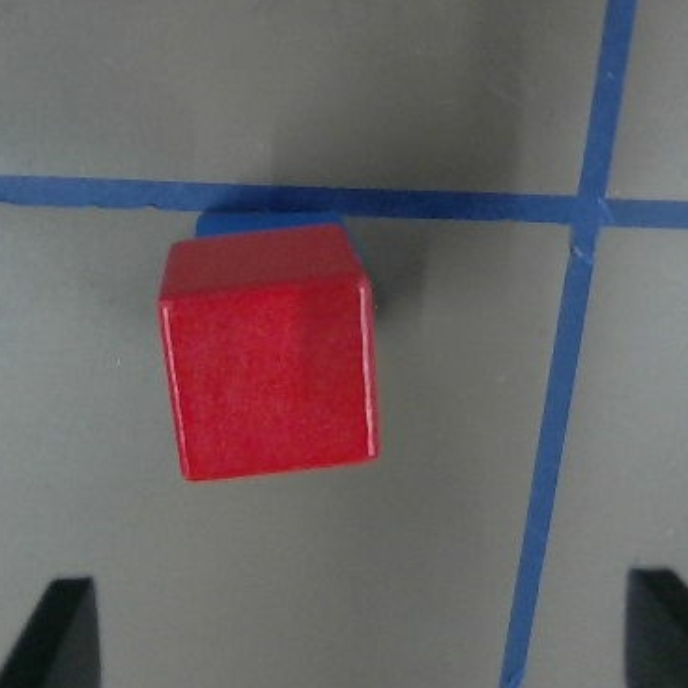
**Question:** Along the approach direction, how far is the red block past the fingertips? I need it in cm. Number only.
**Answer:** 4.9

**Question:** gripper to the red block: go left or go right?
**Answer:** left

